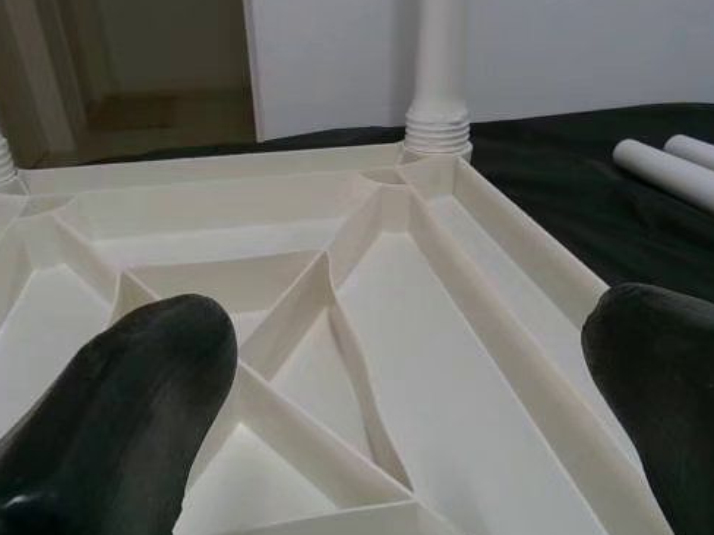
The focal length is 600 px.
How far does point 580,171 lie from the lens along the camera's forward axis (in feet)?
1.640

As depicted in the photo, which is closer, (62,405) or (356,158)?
(62,405)

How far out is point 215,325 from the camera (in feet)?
0.312

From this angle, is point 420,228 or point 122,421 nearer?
point 122,421

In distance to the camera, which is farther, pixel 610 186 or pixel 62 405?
pixel 610 186

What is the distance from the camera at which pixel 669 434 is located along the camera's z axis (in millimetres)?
78

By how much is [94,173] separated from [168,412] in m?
0.345

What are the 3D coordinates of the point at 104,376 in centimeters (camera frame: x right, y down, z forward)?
(-2.9, 1.3, 6.8)

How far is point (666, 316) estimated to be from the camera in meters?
0.082

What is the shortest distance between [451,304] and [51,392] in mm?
266

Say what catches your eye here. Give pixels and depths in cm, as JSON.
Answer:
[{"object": "ribbed underside", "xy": [359, 317], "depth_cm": 31.1}]

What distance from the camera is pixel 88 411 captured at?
2.51 inches

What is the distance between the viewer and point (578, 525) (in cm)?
19.4

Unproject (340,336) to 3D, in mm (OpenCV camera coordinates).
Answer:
(-8, 34, 293)

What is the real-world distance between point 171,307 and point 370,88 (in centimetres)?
49.8

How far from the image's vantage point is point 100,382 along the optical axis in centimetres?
6.7

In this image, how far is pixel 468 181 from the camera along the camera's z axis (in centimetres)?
42.7

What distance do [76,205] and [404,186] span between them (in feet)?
0.663
